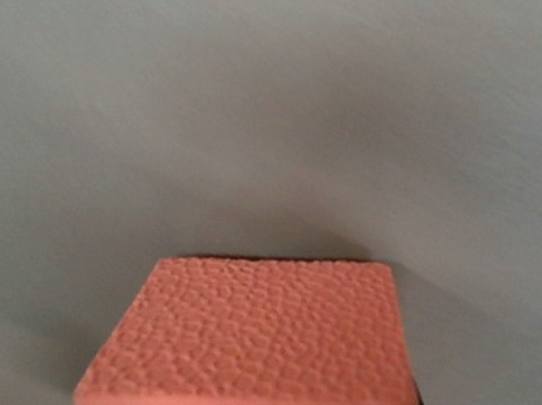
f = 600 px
Point to an orange block, then give the depth in m. (Use None if it's out of view.)
(x=255, y=373), 0.108 m

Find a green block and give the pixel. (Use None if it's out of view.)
None

